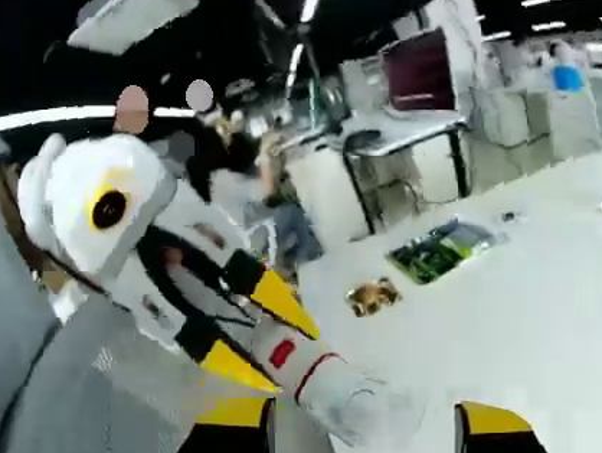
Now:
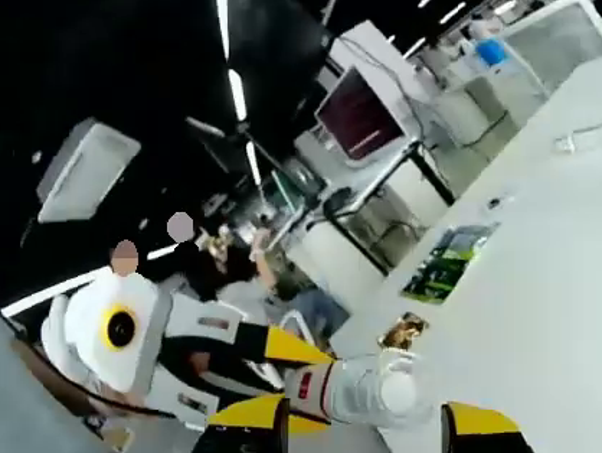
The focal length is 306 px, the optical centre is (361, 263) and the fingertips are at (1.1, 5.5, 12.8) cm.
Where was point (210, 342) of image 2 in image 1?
[197, 252]
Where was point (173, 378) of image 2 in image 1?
[144, 275]
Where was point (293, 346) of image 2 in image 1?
[281, 299]
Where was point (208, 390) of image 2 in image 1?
[176, 303]
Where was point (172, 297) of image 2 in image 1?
[176, 187]
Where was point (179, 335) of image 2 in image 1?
[166, 230]
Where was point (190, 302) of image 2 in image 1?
[192, 198]
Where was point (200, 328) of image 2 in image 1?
[193, 234]
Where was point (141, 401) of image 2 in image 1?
[101, 283]
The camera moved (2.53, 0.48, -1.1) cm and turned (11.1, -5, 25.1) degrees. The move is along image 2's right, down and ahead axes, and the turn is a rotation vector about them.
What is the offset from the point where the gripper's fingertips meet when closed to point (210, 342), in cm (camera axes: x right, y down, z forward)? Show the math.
Same point in image 1: (197, 252)
Lens distortion: noticeable, but triangulation still works here
Without the rotation = (197, 252) rotated by (-11.1, 5, -25.1) degrees = (248, 374)
Parallax in x = 248 - 210 = 38 px
Pixels from centre = 248 - 361 = -113 px
Depth = (focal length * move right - pixels from centre * move ahead) / parallax = (306 * 2.53 - (-113) * (-1.1)) / 38 = (774.18 - 124.3) / 38 = 649.88 / 38 = 17.1 cm
Right of the camera ~ -9.5 cm
Down from the camera ~ 4.9 cm
From the fingertips = (right, down, depth) - fingertips = (-9.5, 4.9, 17.1) - (1.1, 5.5, 12.8) = (-10.6, -0.6, 4.3) cm
Between the fingers? no
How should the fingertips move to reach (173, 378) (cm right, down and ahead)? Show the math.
Same point in image 1: (144, 275)
Lens distortion: too large to triangulate
Depth by eye ~ 16.4 cm
Right of the camera ~ -12.5 cm
Down from the camera ~ 7.6 cm
From the fingertips = (right, down, depth) - fingertips = (-12.5, 7.6, 16.4) - (1.1, 5.5, 12.8) = (-13.6, 2.1, 3.6) cm
Between the fingers? no
